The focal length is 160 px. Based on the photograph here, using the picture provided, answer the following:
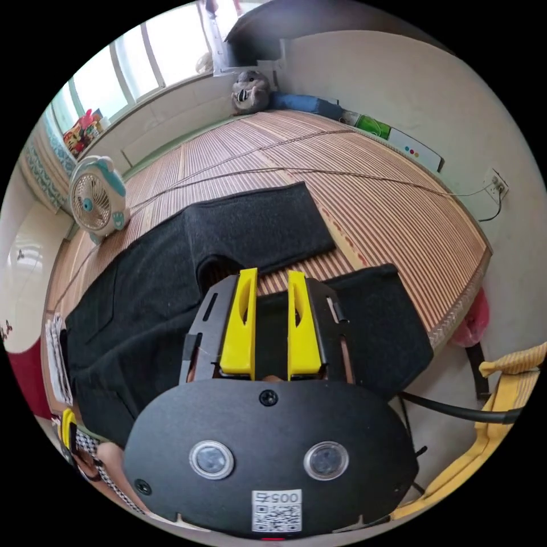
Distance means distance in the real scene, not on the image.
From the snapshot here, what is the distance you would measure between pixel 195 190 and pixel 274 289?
390 millimetres

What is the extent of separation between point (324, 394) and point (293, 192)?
354mm

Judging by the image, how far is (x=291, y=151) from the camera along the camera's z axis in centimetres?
41.9

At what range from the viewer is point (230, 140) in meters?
0.556

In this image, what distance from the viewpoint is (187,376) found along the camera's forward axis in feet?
0.177

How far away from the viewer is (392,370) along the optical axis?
6.57 inches

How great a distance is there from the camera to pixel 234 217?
1.005ft

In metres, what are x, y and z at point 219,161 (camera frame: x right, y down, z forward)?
(-0.203, -0.409, 0.460)

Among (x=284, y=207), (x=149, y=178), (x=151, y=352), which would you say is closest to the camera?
(x=151, y=352)

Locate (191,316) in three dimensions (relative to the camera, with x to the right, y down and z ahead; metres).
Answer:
(-0.131, 0.061, 0.222)

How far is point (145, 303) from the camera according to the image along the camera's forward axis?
26.5 cm

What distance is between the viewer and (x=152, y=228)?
356mm

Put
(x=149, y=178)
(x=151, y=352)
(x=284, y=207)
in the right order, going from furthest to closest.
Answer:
(x=149, y=178)
(x=284, y=207)
(x=151, y=352)

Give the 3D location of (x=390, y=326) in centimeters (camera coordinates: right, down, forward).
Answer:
(17.0, 7.4, 19.5)

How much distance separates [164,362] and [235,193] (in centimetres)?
37.7

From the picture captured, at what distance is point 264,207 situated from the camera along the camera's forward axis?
309 millimetres

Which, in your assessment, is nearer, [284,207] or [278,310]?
[278,310]

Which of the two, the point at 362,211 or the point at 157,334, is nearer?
the point at 157,334

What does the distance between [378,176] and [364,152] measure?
162 mm

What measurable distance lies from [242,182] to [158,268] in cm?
29.1

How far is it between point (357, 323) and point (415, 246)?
20.3 centimetres

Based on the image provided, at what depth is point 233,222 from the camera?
30.1 cm
